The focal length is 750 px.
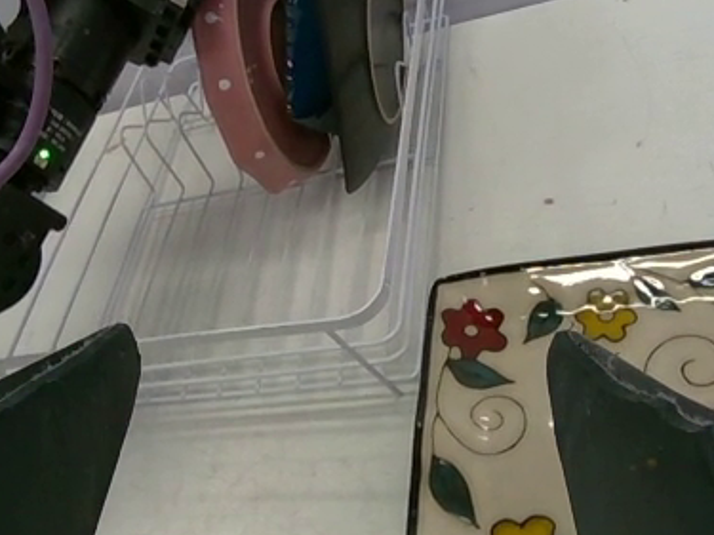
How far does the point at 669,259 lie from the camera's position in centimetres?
43.3

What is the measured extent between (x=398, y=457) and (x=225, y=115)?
0.25 meters

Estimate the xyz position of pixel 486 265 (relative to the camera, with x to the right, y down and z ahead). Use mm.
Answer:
(87, -1, 502)

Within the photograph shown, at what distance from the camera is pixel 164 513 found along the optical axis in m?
0.49

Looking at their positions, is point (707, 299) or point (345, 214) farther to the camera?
point (345, 214)

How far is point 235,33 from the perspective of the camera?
0.48 metres

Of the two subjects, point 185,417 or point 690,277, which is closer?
point 690,277

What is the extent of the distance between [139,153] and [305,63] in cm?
30.3

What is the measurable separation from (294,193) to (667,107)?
29.3 centimetres

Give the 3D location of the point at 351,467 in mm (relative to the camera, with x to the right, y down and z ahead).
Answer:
(-3, 123, 458)

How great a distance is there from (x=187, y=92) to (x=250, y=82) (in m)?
0.30

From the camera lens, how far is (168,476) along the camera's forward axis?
51.0 centimetres

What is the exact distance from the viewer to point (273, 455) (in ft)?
1.59

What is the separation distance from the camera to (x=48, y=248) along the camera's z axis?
71.5 cm

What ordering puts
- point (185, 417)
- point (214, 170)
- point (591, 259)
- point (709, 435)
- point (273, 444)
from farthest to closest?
point (214, 170)
point (185, 417)
point (273, 444)
point (591, 259)
point (709, 435)

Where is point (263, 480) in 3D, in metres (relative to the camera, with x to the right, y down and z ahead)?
(-0.060, 0.136, 0.478)

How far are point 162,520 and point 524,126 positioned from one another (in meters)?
0.38

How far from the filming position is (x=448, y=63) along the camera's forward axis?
634 millimetres

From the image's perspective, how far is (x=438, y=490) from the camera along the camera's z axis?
41.1 cm

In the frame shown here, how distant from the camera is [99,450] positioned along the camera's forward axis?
0.13m

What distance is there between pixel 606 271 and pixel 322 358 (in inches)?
7.69

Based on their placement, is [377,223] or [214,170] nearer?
[377,223]

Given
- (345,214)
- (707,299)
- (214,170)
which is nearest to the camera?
(707,299)
